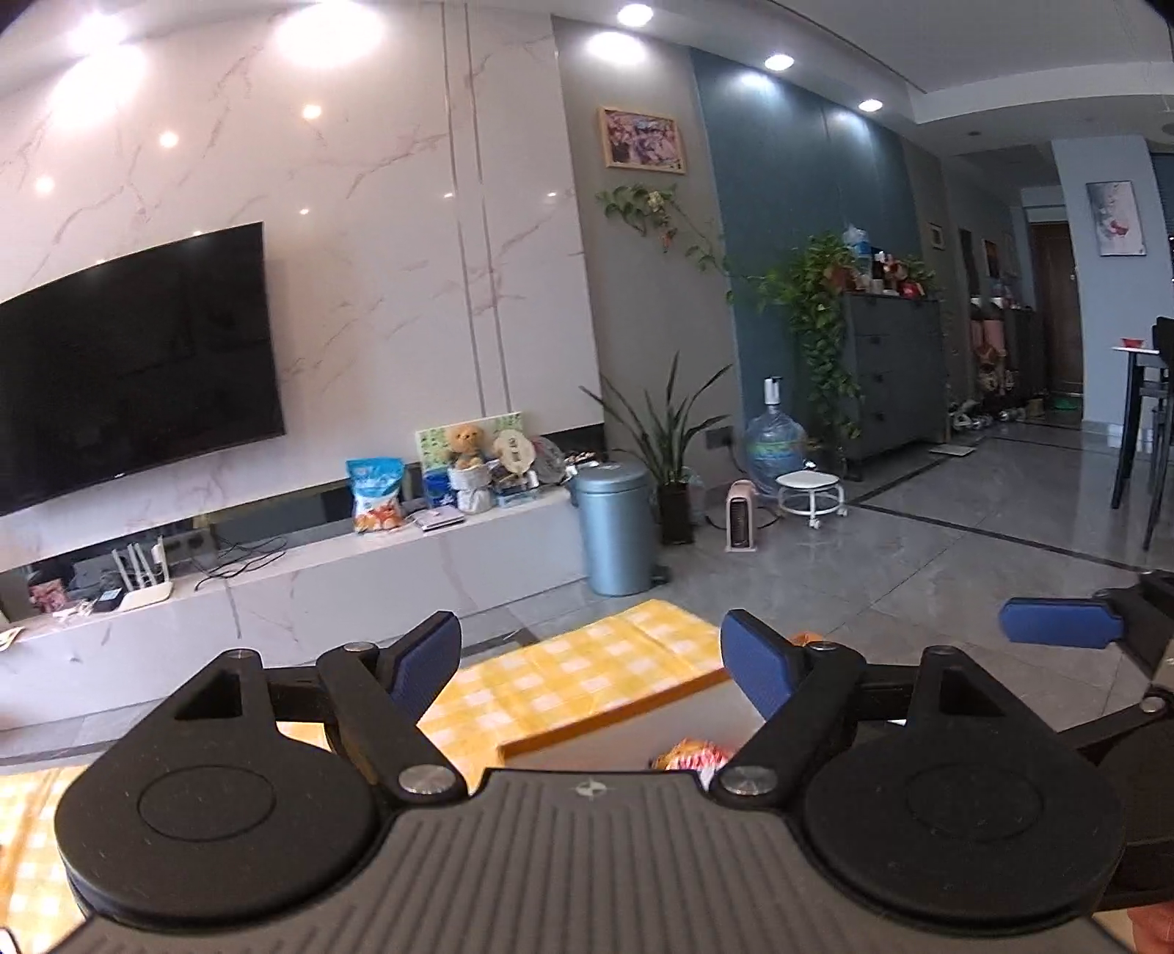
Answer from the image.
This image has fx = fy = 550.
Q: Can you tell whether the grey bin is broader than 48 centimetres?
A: No.
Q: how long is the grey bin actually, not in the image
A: 43 centimetres.
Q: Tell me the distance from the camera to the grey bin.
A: 169 centimetres.
